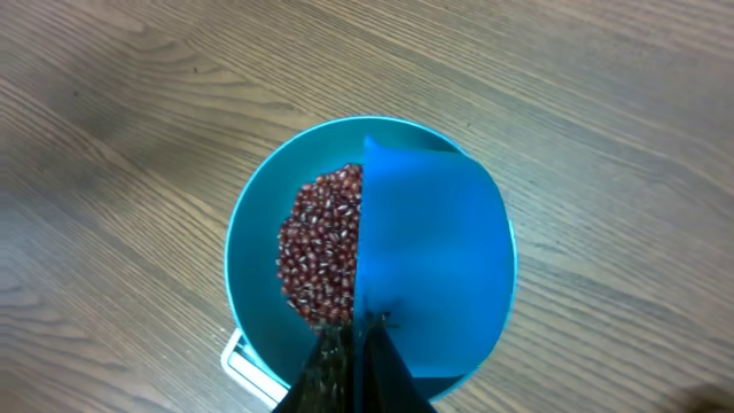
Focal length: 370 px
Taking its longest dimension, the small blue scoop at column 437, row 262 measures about 7 cm.
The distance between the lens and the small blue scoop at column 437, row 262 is 10 cm.
